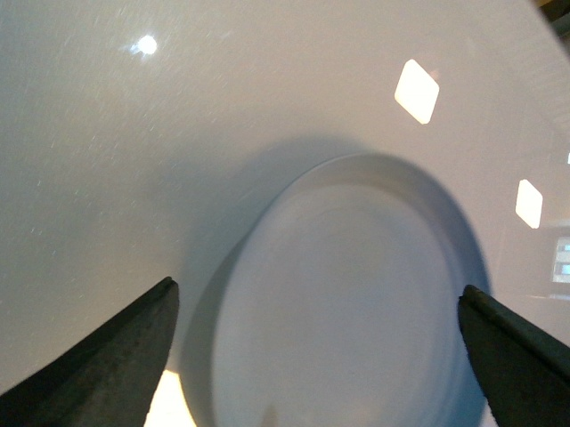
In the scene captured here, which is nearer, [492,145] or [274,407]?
[274,407]

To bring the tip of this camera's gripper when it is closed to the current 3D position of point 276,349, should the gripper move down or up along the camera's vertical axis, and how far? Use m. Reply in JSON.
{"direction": "down", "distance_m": 0.043}

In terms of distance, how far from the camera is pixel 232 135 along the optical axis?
0.179m

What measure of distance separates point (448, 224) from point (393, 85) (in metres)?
0.105

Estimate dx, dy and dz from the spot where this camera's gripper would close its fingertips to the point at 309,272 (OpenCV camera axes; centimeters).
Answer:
(0.4, 0.7, 8.7)

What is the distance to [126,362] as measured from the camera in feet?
0.242

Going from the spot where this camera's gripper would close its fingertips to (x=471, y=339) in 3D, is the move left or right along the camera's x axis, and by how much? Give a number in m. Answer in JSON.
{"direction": "right", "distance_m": 0.041}

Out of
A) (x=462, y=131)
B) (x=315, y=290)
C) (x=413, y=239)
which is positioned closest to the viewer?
(x=315, y=290)

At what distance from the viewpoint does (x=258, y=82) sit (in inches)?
7.58

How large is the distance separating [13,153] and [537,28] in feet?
1.660

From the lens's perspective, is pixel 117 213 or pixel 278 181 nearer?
pixel 117 213

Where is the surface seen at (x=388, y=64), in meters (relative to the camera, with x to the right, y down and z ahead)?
(0.075, -0.111, 0.254)

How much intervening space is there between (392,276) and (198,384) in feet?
0.428

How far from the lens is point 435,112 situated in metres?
0.278

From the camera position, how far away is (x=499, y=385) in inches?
3.29

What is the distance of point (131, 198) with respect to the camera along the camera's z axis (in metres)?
0.152

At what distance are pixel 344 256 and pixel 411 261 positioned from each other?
0.058 m

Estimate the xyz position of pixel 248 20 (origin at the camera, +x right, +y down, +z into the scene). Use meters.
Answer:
(-0.020, -0.110, 0.195)

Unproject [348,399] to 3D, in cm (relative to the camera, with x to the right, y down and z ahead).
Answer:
(3.5, 9.9, 19.3)

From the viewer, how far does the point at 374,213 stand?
219mm

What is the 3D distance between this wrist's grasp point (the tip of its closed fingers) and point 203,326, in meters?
0.077

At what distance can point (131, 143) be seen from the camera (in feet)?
0.510

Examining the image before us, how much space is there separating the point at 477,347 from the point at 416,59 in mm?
246

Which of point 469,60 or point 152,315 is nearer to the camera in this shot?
point 152,315

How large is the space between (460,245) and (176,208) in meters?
0.190

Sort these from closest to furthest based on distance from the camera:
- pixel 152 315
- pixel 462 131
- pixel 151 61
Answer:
1. pixel 152 315
2. pixel 151 61
3. pixel 462 131

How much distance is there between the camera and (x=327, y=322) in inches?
7.52
